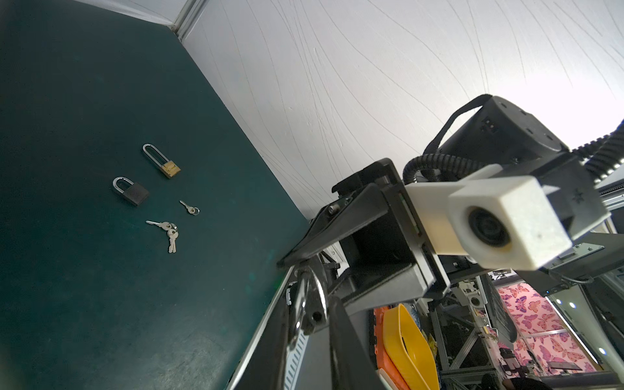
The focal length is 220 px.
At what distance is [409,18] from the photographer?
52.7cm

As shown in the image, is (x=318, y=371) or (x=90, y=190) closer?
(x=90, y=190)

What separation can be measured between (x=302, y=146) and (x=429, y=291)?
60.3 centimetres

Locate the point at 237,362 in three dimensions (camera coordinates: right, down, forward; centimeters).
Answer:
(-12.3, 28.7, 38.1)

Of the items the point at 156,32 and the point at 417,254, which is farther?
the point at 156,32

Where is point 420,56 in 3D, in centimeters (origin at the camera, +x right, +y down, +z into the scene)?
(28.1, -30.4, 54.5)

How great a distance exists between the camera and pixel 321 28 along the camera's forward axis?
588 mm

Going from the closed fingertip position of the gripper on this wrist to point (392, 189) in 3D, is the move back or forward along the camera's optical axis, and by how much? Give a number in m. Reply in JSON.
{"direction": "forward", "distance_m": 0.064}

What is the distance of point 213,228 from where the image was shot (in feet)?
1.508

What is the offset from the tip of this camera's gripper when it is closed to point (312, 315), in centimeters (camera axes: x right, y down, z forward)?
(0.3, 1.5, 2.6)

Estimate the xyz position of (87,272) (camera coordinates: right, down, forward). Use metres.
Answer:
(-0.290, 0.105, 0.288)

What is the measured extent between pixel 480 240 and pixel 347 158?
59.8cm

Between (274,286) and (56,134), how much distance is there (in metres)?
0.457

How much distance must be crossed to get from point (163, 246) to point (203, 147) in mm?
252

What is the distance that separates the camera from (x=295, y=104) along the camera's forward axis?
2.226 ft

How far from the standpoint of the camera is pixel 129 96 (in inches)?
17.63

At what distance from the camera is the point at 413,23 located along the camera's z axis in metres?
0.528

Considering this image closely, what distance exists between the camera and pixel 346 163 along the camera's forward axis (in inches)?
27.41

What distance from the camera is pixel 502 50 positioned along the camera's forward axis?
19.61 inches

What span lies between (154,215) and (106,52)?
34.6cm

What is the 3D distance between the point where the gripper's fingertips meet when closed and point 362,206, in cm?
7.5

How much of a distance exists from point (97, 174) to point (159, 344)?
260 mm

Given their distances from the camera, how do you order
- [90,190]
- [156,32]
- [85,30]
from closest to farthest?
[90,190]
[85,30]
[156,32]

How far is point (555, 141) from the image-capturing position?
0.145 metres

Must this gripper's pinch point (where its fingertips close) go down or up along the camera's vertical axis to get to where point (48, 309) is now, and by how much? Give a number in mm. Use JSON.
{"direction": "down", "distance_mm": 81}

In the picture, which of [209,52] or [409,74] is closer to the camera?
[409,74]

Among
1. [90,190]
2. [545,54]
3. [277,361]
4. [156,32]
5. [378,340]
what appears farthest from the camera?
[378,340]
